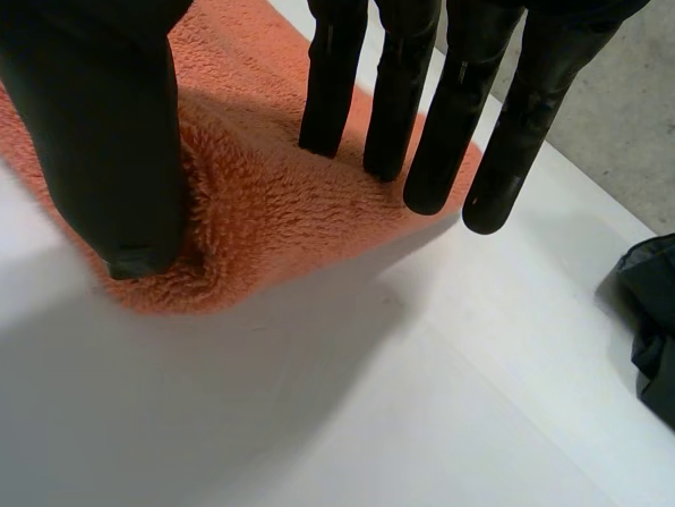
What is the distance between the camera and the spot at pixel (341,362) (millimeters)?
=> Around 150 mm.
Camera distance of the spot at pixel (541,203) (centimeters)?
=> I'd estimate 39.4 cm.
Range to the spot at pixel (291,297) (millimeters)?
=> Approximately 156 mm.
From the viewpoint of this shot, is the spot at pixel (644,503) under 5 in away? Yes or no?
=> no
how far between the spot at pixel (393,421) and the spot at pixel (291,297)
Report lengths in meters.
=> Looks like 0.053 m.
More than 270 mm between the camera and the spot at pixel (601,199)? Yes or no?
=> yes
